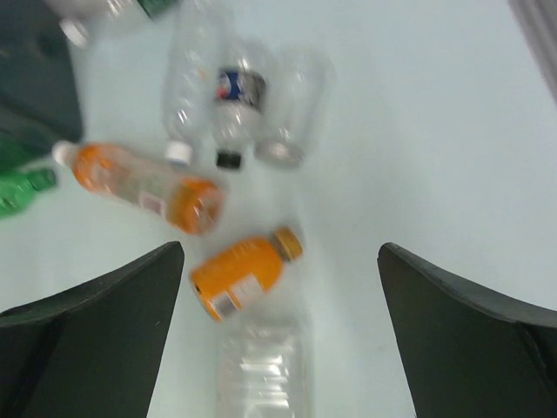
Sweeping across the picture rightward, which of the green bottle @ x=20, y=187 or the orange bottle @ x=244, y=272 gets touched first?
the green bottle
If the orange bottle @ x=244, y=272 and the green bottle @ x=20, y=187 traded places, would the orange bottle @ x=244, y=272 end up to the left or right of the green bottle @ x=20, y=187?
left
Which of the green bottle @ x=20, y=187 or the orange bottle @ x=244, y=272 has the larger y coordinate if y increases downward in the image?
the orange bottle
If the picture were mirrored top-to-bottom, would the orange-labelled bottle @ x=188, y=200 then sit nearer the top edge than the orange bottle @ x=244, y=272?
no
